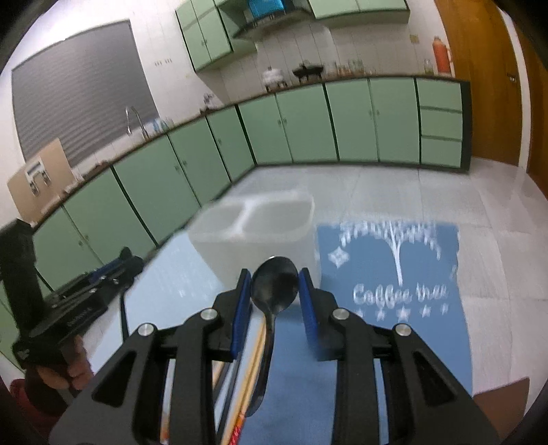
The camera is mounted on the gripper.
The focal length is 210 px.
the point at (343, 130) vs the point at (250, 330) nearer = the point at (250, 330)
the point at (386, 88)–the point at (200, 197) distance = 67.1 in
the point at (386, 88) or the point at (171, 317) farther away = the point at (386, 88)
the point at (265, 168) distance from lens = 86.1 in
